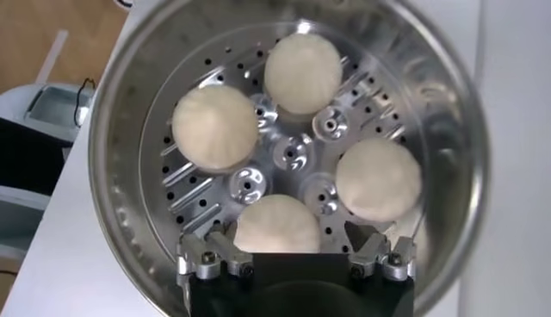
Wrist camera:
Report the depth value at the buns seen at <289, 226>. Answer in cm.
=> I'd say 24 cm.
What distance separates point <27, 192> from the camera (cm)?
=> Roughly 85 cm.
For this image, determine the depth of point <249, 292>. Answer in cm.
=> Somewhere near 13 cm.
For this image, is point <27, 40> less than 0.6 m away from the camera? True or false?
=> False
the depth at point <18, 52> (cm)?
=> Approximately 122 cm.
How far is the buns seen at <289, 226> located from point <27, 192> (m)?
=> The distance is about 0.98 m.
